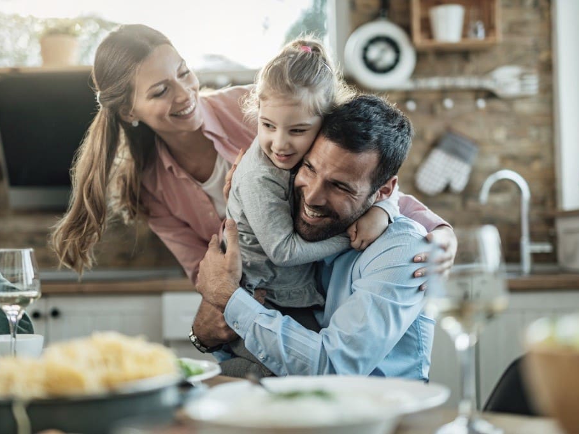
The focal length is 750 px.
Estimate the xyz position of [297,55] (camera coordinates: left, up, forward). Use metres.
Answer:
(-0.02, 0.40, 1.87)

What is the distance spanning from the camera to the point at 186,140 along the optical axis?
7.38 feet

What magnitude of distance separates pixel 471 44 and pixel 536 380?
10.4ft

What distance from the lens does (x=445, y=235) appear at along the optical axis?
1.69 metres

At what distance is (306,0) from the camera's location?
13.2 ft

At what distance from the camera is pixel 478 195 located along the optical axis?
384cm

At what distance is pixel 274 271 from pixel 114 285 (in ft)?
5.18

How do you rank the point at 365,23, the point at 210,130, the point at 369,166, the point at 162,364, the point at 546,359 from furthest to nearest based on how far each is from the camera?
the point at 365,23 → the point at 210,130 → the point at 369,166 → the point at 162,364 → the point at 546,359

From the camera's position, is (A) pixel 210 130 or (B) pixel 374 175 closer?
(B) pixel 374 175

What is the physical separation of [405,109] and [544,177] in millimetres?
796

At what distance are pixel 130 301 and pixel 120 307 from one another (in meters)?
0.05

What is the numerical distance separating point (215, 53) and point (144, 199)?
1837 mm

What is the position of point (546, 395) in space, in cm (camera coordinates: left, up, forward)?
(-25, -17, 71)

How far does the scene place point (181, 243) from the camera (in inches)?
95.4

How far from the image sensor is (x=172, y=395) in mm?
825

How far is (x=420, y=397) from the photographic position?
861mm

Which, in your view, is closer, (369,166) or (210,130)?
(369,166)

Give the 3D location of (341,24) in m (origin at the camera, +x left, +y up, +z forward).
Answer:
(-0.27, 1.00, 3.88)

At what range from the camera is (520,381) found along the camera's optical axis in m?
1.30

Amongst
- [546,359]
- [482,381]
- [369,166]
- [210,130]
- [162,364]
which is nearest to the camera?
[546,359]

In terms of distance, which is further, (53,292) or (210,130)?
(53,292)

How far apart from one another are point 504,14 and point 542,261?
4.20ft

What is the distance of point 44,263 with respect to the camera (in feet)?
12.9
